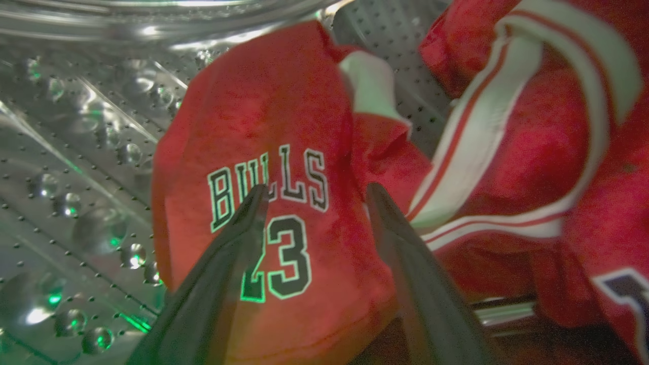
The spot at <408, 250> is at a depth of 6.9 cm.
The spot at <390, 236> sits 7.6 cm from the camera.
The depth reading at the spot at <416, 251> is 6.8 cm.
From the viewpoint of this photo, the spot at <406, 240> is 7.2 cm away.
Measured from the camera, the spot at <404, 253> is 6.9 cm away.
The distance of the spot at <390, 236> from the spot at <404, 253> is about 0.7 cm.
